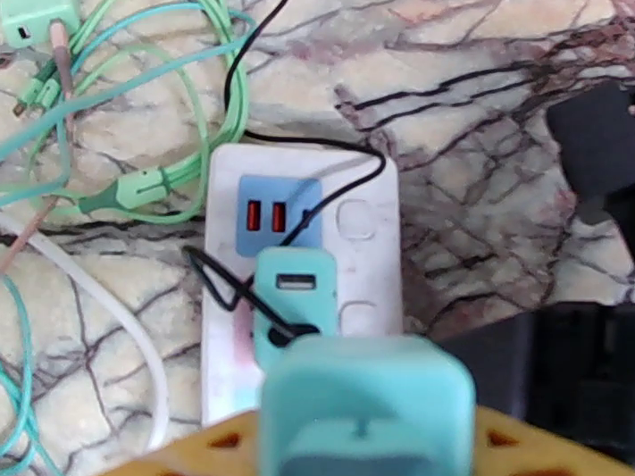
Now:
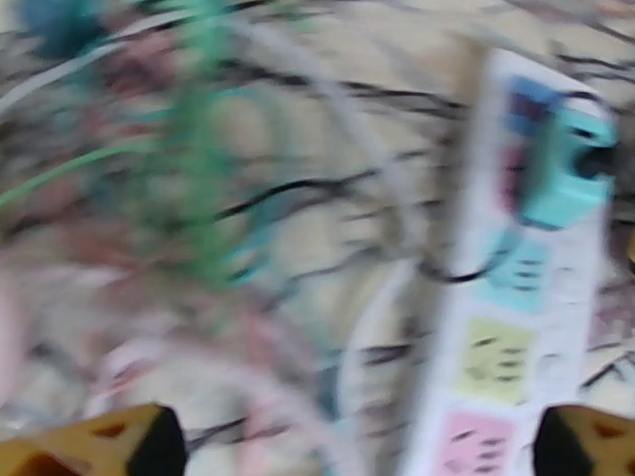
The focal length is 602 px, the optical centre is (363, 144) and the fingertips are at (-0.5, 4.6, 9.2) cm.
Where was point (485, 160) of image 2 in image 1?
[213, 305]
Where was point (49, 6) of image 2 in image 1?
out of view
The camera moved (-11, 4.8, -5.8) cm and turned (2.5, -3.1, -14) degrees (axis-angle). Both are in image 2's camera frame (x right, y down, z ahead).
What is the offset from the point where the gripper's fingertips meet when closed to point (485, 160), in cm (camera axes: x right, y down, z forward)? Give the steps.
Match in image 1: (213, 305)
Lens distortion: small
With the camera's turn undone = (213, 305) rotated by (-2.5, 3.1, 14) degrees = (208, 294)
Shift in x = 208 - 485 = -277 px
Pixels from centre = 208 - 363 = -155 px
Depth = (focal length × move right - pixels from centre × move ahead) / shift = (602 × (-11) - (-155) × (-5.8)) / (-277) = (-6622 - 899) / (-277) = -7521 / (-277) = 27.2 cm
Right of the camera = (x - centre x) × depth / focal length = (485 - 363) × 27.2 / 602 = 5.5 cm
Down from the camera = (y - centre y) × depth / focal length = (160 - 144) × 27.2 / 602 = 0.7 cm
Offset = (right, down, depth) - fingertips = (5.5, 0.7, 27.2) - (-0.5, 4.6, 9.2) = (6.0, -3.9, 18.0) cm
Would closing now pinch that exact spot? no
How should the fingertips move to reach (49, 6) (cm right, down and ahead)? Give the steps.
Match in image 1: out of view, so can't triangulate
Estimated depth ≈ 23.3 cm
Right of the camera ≈ -13.9 cm
Down from the camera ≈ -6.1 cm
Offset = (right, down, depth) - fingertips = (-13.9, -6.1, 23.3) - (-0.5, 4.6, 9.2) = (-13.4, -10.7, 14.1) cm
Would closing now pinch that exact spot? no
